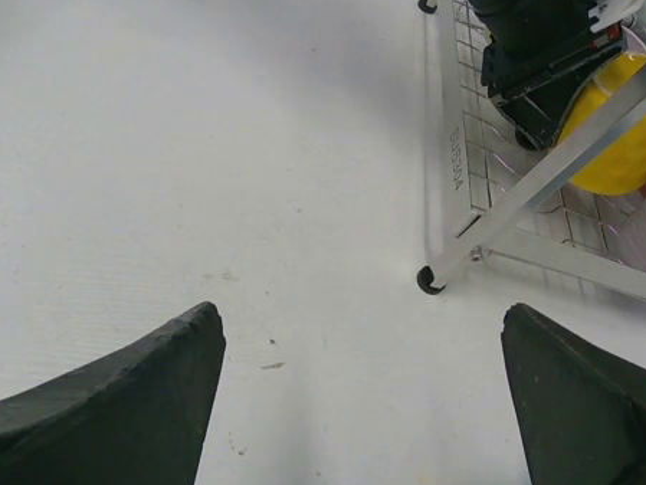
Q: is point column 590, row 150 closer than 0.18 meters to the camera
Write 1 for yes and 0 for no.
A: 0
Q: Say which is more distant from the camera: point column 128, row 298 or point column 324, row 33.
A: Point column 324, row 33.
Q: Find the real distance, not the image one, between point column 128, row 298 and point column 420, row 38. Answer in metres.
A: 0.439 meters.
Q: Point column 597, row 399 vs point column 41, row 281, which is nearer the lens?
A: Point column 597, row 399.
Q: Are the camera and point column 420, row 38 separated by more than 0.43 meters? Write 1 for yes and 0 for no.
A: 1
Q: quick q: point column 134, row 382 under 0.06 meters from the cam? Write 1 for yes and 0 for no.
A: 0
Q: How much is the distance from point column 324, row 33 to point column 41, row 281 (metres)?
A: 0.360 meters.
Q: What's the distance between point column 597, row 399 and point column 590, row 150 (metres)?
A: 0.239 meters.
